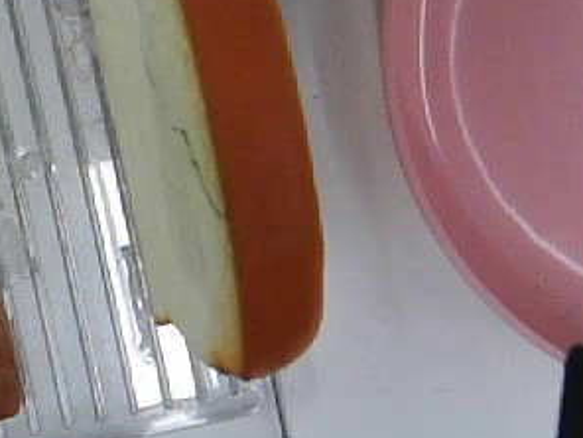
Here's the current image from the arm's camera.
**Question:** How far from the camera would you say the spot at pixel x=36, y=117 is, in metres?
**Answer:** approximately 0.30 metres

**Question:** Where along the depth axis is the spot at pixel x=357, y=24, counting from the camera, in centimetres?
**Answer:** approximately 30 centimetres

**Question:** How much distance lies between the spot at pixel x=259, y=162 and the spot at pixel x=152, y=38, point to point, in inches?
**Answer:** approximately 2 inches

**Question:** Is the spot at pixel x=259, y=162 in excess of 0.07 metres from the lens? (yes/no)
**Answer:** yes

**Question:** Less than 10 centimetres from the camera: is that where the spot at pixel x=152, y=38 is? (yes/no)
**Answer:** no

